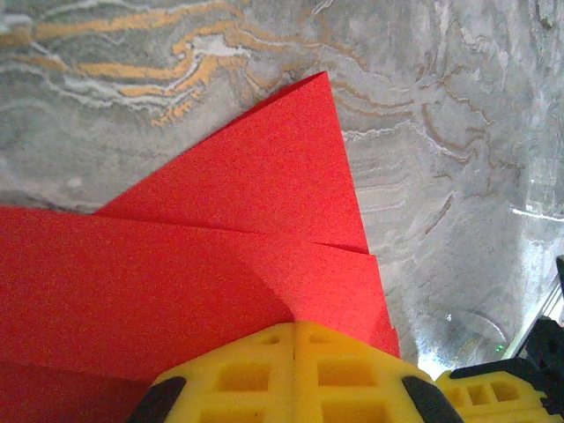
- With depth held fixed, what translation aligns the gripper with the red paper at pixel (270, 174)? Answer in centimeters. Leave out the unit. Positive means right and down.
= [-0.4, -4.8]
